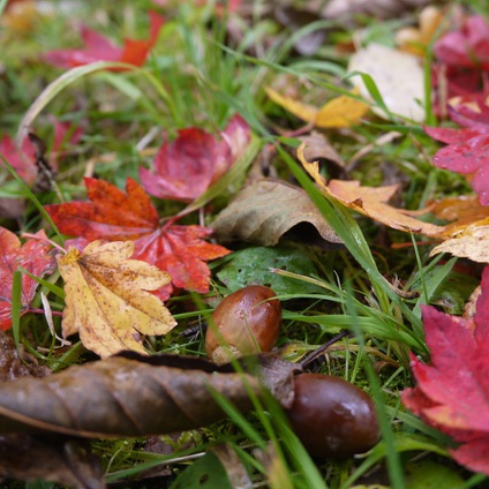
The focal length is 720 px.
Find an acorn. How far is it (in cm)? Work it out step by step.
Position in the image: (332, 416)
Edge pixels: (294, 386), (371, 446)
Apparent size = sqrt((371 - 294)^2 + (446 - 386)^2) = 98 px
Real size: about 2.2 cm
Distance = focal length * real size / apparent size = 720 * 2.2 / 98 = 16.2 cm
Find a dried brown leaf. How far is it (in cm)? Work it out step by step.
Position in the image: (271, 216)
Edge pixels: (217, 216), (324, 219)
Apparent size = sqrt((324 - 217)^2 + (219 - 216)^2) = 107 px
Real size: about 3.0 cm
Distance = focal length * real size / apparent size = 720 * 3.0 / 107 = 20.2 cm
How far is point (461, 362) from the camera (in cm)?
15.7
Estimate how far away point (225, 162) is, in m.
0.225
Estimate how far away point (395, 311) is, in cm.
18.6
